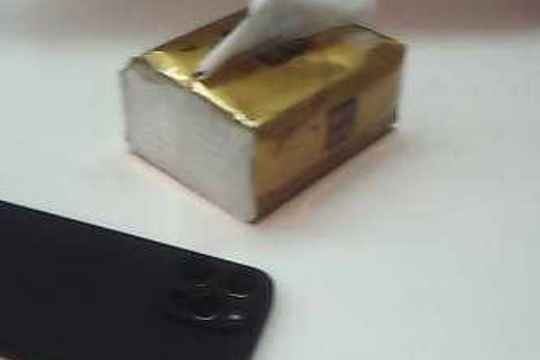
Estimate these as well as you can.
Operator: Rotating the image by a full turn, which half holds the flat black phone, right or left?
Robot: left
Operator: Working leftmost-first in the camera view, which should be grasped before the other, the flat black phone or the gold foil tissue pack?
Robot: the flat black phone
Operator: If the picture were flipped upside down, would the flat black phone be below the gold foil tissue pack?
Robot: no
